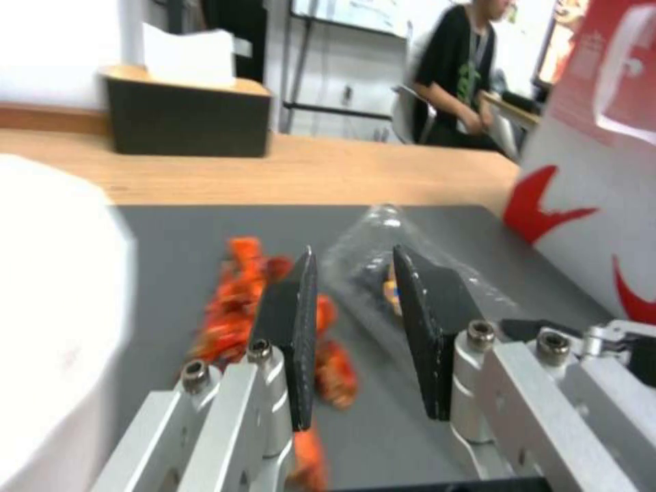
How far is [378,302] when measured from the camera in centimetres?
32.6

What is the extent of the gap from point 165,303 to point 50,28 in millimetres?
365

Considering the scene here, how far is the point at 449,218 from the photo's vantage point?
0.501m

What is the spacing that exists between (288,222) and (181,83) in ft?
0.716

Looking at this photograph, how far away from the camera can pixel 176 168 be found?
45.7 cm

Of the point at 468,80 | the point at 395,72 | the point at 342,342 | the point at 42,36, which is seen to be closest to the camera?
the point at 342,342

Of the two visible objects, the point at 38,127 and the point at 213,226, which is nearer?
the point at 213,226

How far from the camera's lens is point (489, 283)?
39.8cm

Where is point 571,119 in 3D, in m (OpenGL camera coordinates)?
(0.332, 0.135, -0.445)

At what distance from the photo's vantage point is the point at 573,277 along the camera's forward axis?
455 mm

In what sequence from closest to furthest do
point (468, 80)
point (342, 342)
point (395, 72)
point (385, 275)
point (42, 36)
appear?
point (342, 342), point (385, 275), point (42, 36), point (468, 80), point (395, 72)

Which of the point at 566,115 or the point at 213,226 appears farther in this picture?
the point at 566,115

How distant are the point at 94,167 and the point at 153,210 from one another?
11.8 cm

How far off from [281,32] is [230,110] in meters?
2.233

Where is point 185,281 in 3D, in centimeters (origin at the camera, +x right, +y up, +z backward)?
(-12.8, -2.0, -30.3)

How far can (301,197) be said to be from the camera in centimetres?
46.1

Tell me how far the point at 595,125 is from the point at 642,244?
0.123m

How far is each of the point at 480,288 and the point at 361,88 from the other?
2706 mm

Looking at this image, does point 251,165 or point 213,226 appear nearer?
point 213,226

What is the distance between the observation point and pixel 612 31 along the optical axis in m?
0.401

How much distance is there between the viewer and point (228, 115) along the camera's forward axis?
1.604ft

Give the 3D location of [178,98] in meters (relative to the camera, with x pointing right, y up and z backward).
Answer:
(-0.201, 0.157, -0.451)

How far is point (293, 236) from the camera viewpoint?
15.27 inches
